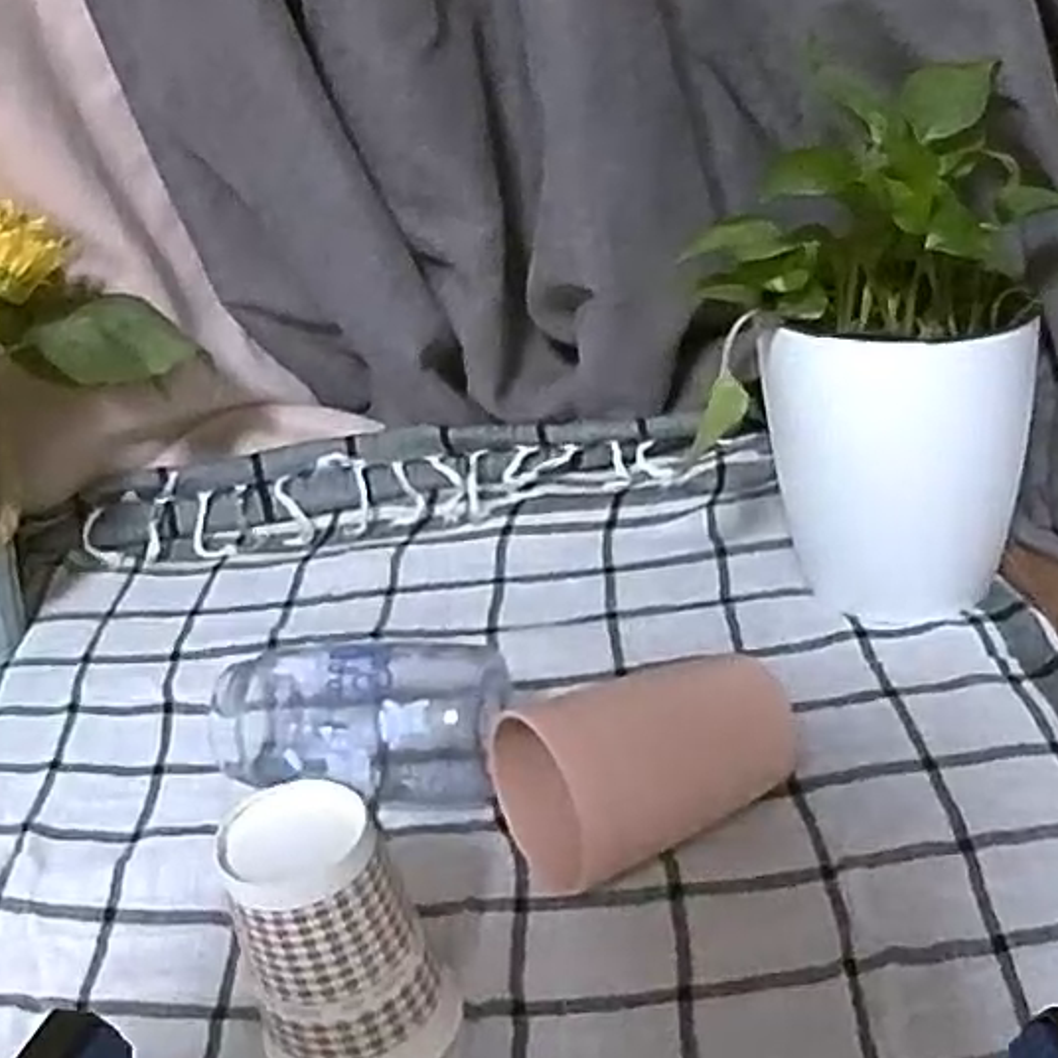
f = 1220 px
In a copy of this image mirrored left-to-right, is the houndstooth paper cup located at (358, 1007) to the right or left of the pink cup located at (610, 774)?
Right
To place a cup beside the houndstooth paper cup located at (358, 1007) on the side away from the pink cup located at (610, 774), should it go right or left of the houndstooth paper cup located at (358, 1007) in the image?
Left
